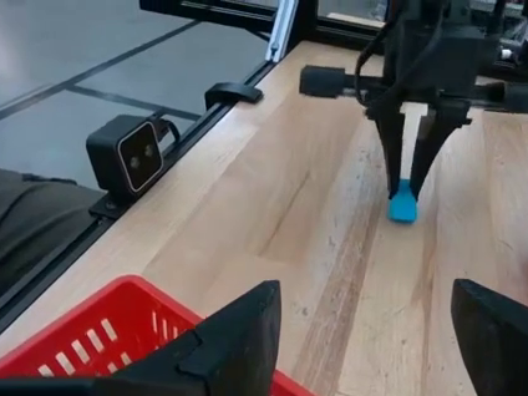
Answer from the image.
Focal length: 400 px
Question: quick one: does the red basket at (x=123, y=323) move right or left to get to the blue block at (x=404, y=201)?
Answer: right

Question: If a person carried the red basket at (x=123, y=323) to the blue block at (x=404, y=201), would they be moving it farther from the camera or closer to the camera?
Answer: farther

